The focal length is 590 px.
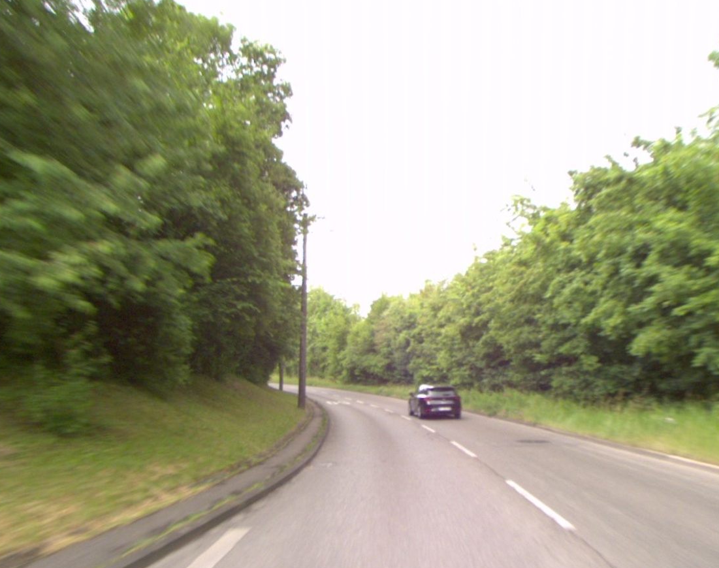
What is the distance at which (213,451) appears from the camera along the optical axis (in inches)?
443

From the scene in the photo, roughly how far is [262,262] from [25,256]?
10109 mm

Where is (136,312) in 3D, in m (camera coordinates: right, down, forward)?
(-4.77, 0.70, 13.53)

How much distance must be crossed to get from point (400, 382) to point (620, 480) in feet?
157

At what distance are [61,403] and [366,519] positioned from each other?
16.9 feet

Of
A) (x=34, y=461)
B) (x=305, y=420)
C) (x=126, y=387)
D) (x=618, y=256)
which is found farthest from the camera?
(x=305, y=420)

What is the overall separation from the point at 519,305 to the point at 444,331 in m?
12.2

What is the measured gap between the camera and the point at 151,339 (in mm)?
13847

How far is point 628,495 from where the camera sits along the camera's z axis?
766 centimetres

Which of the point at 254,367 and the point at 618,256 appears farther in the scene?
the point at 254,367

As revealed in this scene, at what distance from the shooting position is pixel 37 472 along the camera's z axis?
24.8ft

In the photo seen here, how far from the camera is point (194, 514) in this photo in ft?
22.9

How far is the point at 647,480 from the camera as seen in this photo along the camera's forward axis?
870 cm

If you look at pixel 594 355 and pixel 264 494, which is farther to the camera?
pixel 594 355

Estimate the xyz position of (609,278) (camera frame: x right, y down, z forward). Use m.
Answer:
(7.10, -0.15, 16.46)

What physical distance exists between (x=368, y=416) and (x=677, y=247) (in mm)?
16953

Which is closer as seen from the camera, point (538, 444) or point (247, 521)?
point (247, 521)

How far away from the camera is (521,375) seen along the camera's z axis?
86.6ft

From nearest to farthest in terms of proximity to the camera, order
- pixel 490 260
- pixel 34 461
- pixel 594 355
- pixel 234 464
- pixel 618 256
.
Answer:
pixel 34 461 → pixel 234 464 → pixel 618 256 → pixel 594 355 → pixel 490 260

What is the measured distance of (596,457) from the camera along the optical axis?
11.6m

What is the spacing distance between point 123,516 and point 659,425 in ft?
33.8

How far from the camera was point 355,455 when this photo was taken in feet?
43.9

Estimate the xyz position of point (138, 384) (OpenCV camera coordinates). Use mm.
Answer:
(-5185, 2459, 14499)
